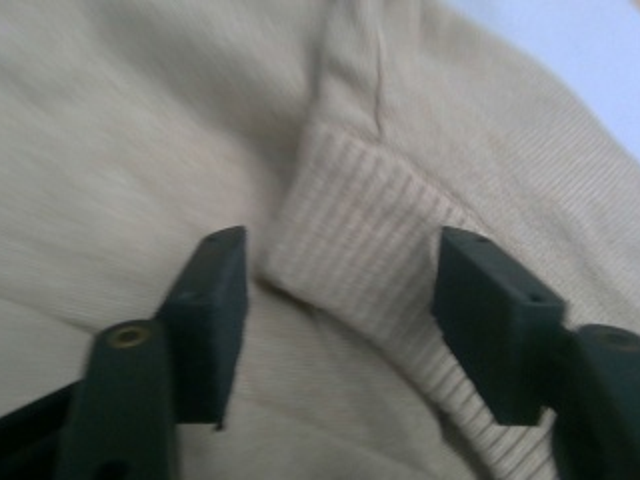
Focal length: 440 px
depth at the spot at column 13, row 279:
0.100 meters
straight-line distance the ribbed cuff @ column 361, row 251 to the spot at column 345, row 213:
0.009 meters
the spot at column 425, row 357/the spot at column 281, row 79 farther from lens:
the spot at column 281, row 79
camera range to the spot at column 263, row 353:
0.096 meters
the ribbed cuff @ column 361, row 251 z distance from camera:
0.098 meters
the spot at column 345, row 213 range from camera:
0.099 meters
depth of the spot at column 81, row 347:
0.094 meters
